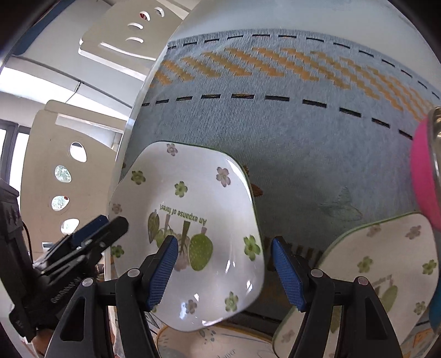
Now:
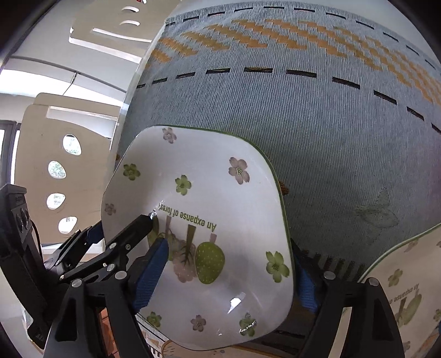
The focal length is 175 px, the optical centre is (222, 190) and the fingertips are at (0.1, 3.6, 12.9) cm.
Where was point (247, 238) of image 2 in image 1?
[229, 229]
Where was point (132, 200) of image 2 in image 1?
[137, 201]
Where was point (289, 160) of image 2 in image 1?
[263, 168]
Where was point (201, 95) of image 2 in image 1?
[197, 116]
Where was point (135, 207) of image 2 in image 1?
[139, 207]
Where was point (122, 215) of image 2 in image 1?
[126, 214]
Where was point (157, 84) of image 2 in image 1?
[160, 104]
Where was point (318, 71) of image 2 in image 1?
[291, 95]
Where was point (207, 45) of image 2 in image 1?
[202, 72]
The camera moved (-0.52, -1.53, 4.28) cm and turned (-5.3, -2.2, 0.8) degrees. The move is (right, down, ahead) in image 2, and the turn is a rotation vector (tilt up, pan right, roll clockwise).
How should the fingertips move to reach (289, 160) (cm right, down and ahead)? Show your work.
Match in image 1: (263, 168)
Lens distortion: too large to triangulate
Estimated depth ≈ 13.7 cm
Right of the camera ≈ 5.6 cm
Down from the camera ≈ -2.5 cm
Offset = (right, down, depth) - fingertips = (5.6, -2.5, 13.7) - (0.1, 3.6, 12.9) = (5.5, -6.1, 0.8) cm
Between the fingers? no
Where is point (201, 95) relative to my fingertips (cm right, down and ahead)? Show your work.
Match in image 1: (197, 116)
Lens distortion: too large to triangulate
Estimated depth ≈ 17.1 cm
Right of the camera ≈ -2.3 cm
Down from the camera ≈ -10.5 cm
Offset = (right, down, depth) - fingertips = (-2.3, -10.5, 17.1) - (0.1, 3.6, 12.9) = (-2.4, -14.1, 4.2) cm
Between the fingers? no
